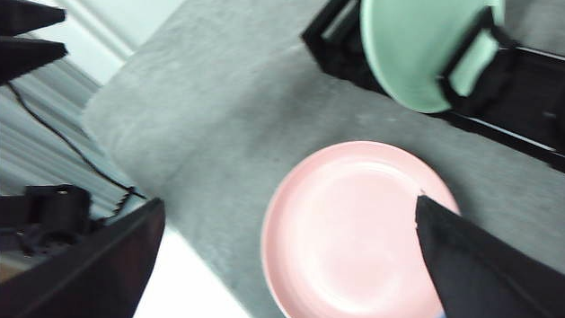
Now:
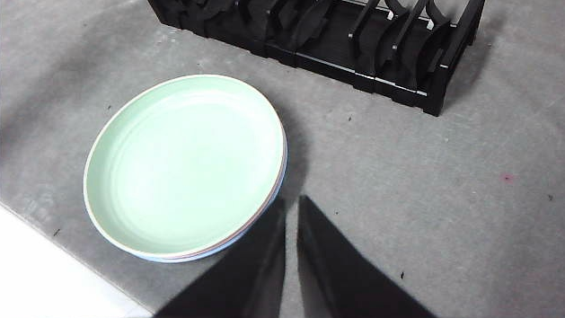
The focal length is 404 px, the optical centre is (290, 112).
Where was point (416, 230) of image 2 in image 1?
out of view
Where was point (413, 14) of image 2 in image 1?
out of view
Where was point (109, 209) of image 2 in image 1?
[279, 277]
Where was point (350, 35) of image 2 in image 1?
[552, 114]
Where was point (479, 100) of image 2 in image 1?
out of view
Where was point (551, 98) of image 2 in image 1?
out of view
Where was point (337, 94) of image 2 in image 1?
[525, 172]
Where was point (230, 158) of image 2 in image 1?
[396, 237]
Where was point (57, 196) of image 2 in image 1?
[234, 247]
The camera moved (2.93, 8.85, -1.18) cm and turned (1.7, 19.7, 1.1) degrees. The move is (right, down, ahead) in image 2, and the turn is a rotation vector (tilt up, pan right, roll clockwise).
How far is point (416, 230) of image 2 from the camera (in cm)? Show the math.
Same point in image 1: out of view, so can't triangulate
Estimated depth ~ 36.1 cm
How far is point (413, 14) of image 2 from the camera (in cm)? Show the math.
Same point in image 1: out of view, so can't triangulate
Estimated depth ~ 40.4 cm
